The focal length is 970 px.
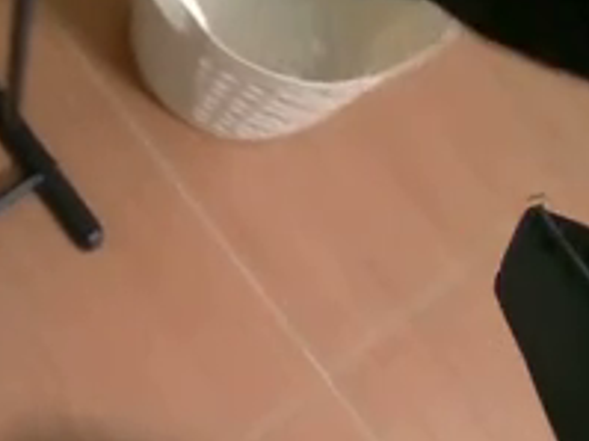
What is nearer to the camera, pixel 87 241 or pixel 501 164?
pixel 87 241

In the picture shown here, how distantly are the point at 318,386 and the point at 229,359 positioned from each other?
0.415 feet

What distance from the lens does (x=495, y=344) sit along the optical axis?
142.6cm

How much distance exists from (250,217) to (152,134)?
0.178 meters

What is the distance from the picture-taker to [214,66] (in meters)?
1.113

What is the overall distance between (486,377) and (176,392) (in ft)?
1.433

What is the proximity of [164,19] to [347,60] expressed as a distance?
37.0 centimetres

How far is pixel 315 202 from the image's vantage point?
1.406 metres

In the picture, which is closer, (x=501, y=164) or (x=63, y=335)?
(x=63, y=335)

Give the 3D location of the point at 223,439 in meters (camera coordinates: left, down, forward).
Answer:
(0.093, 0.290, 1.286)

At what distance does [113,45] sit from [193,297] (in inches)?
14.69

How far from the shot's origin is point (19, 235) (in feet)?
4.147

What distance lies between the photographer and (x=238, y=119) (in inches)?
49.49

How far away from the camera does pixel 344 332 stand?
54.02 inches

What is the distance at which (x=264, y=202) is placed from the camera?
1383mm

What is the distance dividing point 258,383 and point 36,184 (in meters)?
0.399

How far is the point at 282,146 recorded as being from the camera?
1412mm

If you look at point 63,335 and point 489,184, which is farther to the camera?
point 489,184

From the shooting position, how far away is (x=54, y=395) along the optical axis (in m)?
1.230

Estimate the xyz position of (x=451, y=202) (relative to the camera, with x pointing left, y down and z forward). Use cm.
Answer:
(-21.4, -2.3, 146.9)

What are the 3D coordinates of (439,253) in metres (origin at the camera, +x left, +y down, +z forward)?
(-0.196, 0.048, 1.443)
